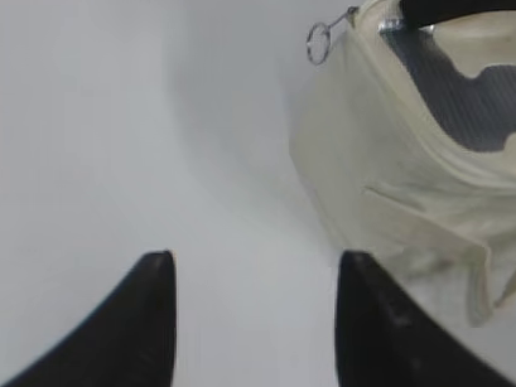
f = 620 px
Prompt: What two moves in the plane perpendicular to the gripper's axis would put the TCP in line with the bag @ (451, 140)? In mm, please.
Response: right: 103 mm / down: 46 mm

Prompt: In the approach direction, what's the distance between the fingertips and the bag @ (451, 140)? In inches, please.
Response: 7.7 in

